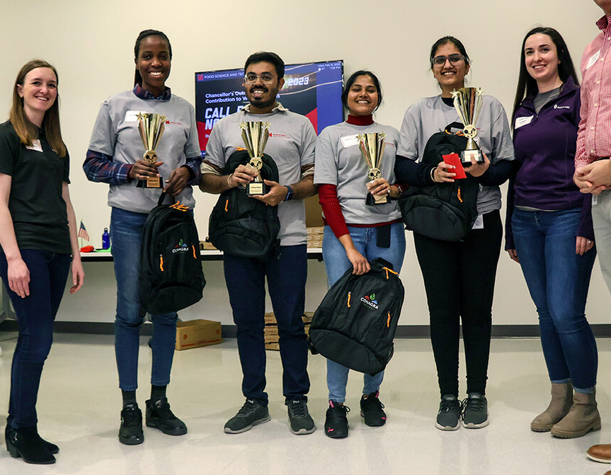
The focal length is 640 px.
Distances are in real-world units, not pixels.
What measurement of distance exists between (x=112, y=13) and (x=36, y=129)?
12.0 ft

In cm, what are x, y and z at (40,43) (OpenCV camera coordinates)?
(-246, -181, 603)

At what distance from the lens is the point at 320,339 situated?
99.4 inches

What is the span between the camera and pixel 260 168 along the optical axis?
2.66 m

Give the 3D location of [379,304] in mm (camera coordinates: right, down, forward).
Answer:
(296, 264, 2530)

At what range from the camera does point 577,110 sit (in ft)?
8.08

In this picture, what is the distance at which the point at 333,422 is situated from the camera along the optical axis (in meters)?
2.71

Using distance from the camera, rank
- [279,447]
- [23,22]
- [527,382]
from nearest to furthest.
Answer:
[279,447], [527,382], [23,22]

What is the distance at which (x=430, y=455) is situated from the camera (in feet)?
7.98

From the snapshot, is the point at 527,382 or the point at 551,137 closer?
the point at 551,137

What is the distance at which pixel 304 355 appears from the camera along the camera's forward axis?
113 inches

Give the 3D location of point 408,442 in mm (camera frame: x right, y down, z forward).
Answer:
(417, 832, 2592)

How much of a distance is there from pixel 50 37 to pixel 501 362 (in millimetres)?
4880

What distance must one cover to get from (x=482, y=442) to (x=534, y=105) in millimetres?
1403

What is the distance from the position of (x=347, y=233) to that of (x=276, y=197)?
1.09ft

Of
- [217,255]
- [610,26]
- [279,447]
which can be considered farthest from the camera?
[217,255]

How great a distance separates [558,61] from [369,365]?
4.81 feet

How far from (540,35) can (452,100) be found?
1.43 feet

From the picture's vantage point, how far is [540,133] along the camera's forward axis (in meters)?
2.51

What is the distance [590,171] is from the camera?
2.07m

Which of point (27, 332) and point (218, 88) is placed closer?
point (27, 332)

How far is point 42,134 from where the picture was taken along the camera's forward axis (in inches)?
104

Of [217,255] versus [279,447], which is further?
[217,255]
